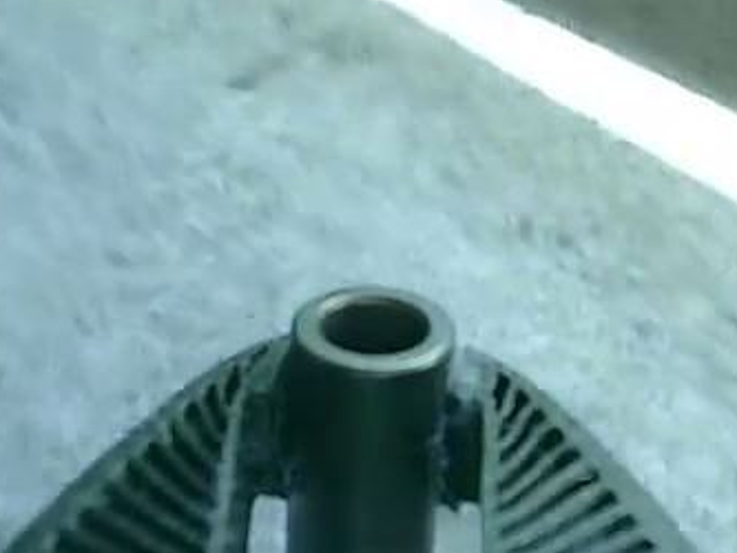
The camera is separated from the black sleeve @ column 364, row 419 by 11.2 cm.
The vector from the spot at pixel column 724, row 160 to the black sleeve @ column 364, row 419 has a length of 28.0 cm.
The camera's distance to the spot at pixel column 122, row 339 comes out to 28.2 cm.
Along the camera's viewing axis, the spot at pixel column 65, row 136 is 33.9 cm out.
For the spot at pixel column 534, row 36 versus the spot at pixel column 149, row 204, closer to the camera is the spot at pixel column 149, row 204.
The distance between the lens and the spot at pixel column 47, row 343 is 28.0 cm.
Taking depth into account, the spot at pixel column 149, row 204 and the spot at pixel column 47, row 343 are 5.9 cm apart.
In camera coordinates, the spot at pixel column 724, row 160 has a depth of 35.4 cm.
